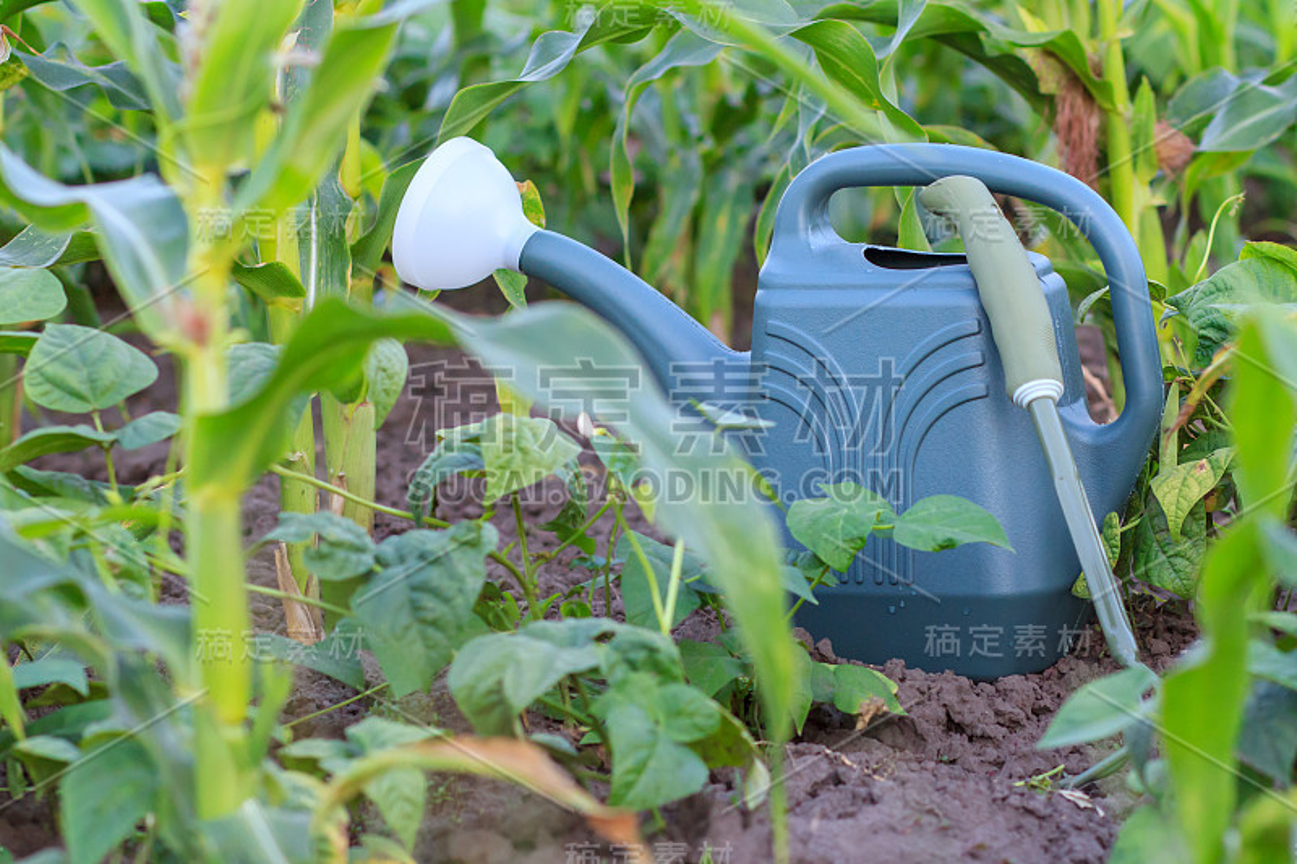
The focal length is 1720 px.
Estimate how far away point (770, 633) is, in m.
0.718
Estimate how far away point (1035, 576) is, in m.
1.029
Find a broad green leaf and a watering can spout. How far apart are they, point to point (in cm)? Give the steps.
Broad green leaf: pixel (634, 88), depth ≈ 133.2 cm
Watering can spout: pixel (500, 235), depth ≈ 109.2 cm
Gap across the image ≈ 16.5 cm
Depth gap = 133.2 - 109.2 = 24.0 cm
Straight-line distance = √(gap across the image² + depth gap²) = √(16.5² + 24.0²) = 29.1 cm
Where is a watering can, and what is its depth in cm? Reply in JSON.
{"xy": [866, 384], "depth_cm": 102.4}
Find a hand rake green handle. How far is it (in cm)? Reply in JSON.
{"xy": [1031, 375], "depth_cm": 98.4}
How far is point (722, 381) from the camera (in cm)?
106.4
